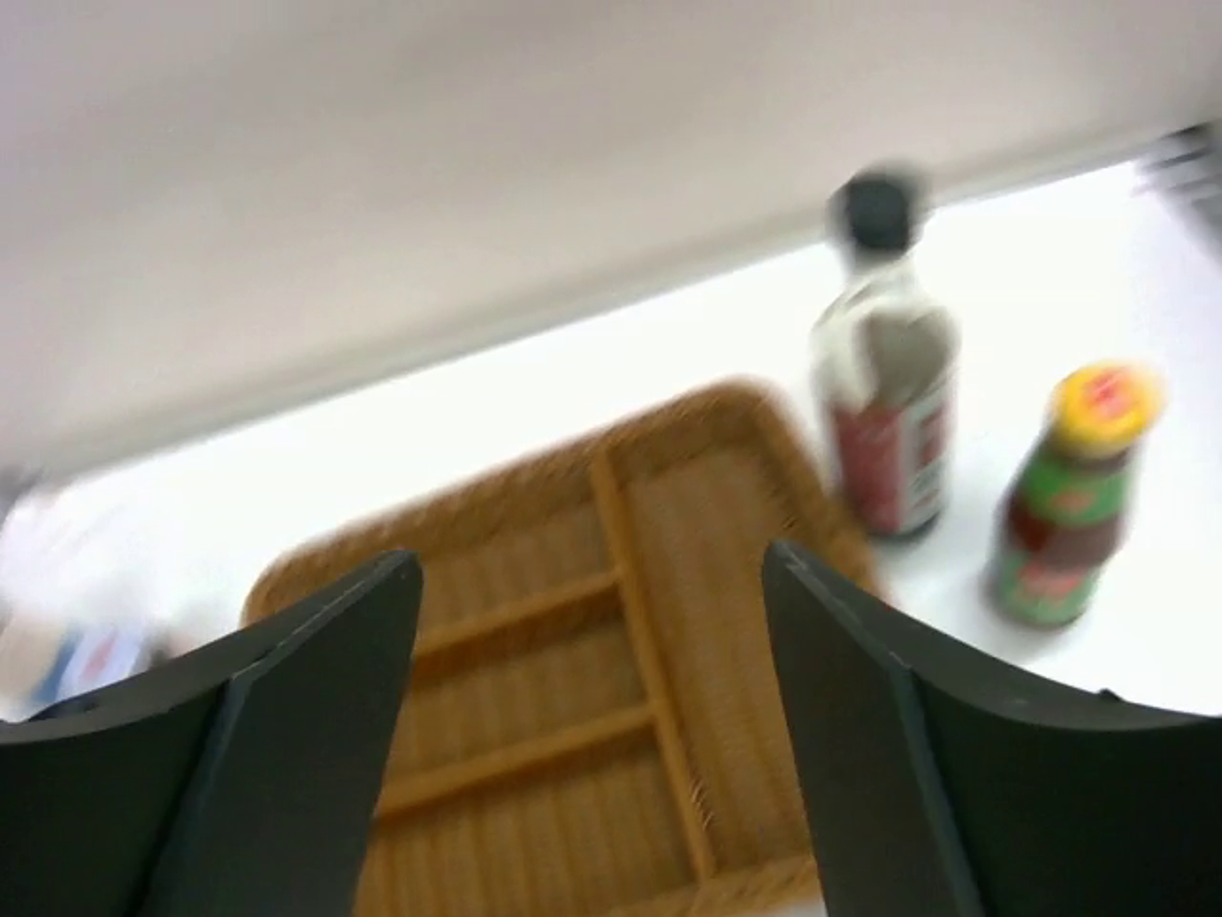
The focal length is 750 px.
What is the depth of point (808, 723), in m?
0.119
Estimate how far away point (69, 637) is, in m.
0.529
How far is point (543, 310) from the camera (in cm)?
67.8
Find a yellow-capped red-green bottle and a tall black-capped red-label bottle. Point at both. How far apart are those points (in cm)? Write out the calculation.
Yellow-capped red-green bottle: pixel (1070, 497), depth: about 30.8 cm
Tall black-capped red-label bottle: pixel (883, 363), depth: about 33.3 cm
Difference across the image: about 9.1 cm
Depth difference = 33.3 - 30.8 = 2.5 cm
Straight-line distance = sqrt(difference across the image^2 + depth difference^2) = sqrt(9.1^2 + 2.5^2) = 9.4 cm
